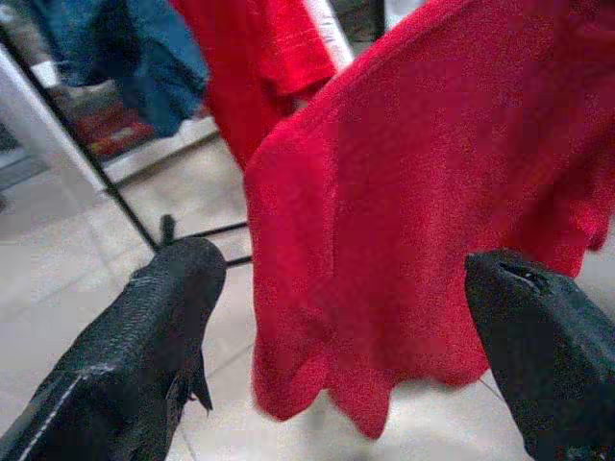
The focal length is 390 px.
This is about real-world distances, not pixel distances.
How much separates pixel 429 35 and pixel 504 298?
10.3 cm

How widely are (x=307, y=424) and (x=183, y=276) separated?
80.5cm

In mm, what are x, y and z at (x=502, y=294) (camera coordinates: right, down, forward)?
(39, 13, 81)

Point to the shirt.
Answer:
(412, 191)

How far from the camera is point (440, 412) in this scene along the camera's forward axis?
762 millimetres

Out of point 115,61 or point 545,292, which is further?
point 115,61

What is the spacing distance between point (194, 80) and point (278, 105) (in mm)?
144

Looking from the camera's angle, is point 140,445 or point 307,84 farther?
point 307,84

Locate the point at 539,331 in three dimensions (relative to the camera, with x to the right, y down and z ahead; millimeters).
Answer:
(41, 18, 70)

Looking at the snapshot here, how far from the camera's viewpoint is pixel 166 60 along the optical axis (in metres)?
0.63

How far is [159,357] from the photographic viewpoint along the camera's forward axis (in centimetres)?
6.5

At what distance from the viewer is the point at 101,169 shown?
898 millimetres

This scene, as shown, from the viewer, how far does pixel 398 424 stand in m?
0.76

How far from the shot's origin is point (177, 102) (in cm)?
68.8

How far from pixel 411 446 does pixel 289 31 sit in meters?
0.75

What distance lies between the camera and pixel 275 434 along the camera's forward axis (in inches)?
30.73

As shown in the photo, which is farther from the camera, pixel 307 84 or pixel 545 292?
pixel 307 84

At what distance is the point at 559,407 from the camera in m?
0.07
